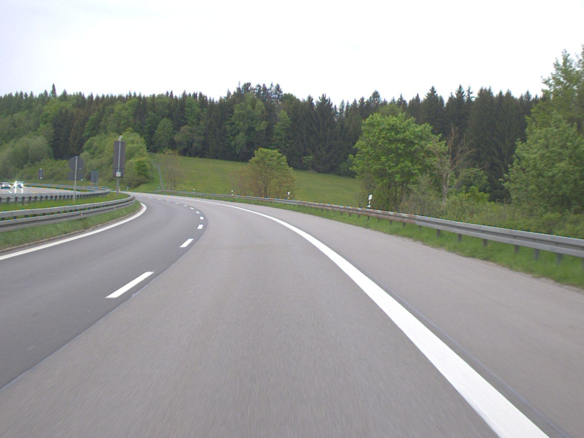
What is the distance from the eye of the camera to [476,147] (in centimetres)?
7902

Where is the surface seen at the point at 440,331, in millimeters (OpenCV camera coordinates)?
(1627, 1230, 14894)

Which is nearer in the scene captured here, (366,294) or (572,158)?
(366,294)

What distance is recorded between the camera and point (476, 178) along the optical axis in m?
79.5

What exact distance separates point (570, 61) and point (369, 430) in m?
48.9

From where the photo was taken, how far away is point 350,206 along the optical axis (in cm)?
7321

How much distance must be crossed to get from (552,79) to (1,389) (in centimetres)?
4755

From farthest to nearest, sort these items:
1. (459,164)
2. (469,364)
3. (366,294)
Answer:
(459,164) > (366,294) > (469,364)

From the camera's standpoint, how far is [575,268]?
2370 cm

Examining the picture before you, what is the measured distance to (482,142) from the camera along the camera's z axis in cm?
7909

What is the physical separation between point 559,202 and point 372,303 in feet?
100.0

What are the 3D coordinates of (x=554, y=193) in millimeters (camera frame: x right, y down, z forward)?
(9266, -883, 47858)

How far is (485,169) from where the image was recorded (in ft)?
261

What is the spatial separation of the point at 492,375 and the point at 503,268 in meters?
16.4

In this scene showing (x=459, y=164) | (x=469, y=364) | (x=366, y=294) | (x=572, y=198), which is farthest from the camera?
(x=459, y=164)

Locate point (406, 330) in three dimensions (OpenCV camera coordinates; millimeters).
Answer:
(1281, 1228, 15127)

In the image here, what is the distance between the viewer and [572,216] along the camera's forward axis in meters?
47.4

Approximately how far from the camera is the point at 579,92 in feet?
179

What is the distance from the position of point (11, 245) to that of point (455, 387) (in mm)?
24852

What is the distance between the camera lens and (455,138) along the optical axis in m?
79.2

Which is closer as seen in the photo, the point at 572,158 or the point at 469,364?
the point at 469,364

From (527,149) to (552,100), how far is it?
21.7 feet

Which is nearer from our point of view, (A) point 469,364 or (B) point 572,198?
(A) point 469,364
